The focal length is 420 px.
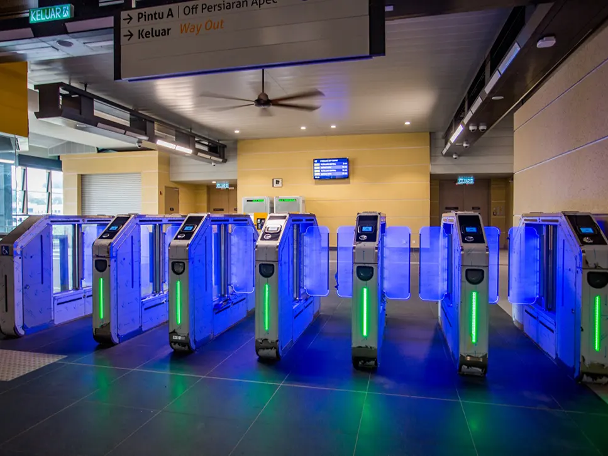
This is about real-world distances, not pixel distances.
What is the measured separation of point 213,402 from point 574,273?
3.05 meters

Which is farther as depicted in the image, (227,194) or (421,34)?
(227,194)

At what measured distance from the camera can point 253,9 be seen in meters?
2.98

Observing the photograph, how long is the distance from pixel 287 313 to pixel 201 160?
8.71 metres

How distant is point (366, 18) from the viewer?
2856 millimetres

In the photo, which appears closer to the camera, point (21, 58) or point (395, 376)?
point (395, 376)

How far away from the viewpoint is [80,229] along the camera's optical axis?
555 centimetres

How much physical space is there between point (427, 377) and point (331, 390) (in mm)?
842

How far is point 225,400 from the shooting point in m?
2.97

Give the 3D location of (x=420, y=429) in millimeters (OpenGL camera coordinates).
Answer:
(713, -1237, -2587)

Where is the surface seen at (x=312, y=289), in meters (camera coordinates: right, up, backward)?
(0.10, -0.75, -5.06)

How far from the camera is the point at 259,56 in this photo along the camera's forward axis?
301 centimetres

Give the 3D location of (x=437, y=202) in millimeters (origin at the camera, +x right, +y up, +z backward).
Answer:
(4445, 860, -14093)

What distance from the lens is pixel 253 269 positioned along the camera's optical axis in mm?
5463

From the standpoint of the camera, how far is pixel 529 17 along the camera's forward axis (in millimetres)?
3729

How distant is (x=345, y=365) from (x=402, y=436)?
125 cm

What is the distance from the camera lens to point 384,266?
186 inches

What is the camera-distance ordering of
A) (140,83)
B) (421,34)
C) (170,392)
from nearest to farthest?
(170,392) < (421,34) < (140,83)

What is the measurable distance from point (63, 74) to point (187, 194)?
7.98 meters

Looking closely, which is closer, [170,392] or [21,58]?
[170,392]

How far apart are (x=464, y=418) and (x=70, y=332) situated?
14.0ft

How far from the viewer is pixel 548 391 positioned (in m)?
3.20

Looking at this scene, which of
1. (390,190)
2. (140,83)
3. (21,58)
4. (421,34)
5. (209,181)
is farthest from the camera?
(209,181)
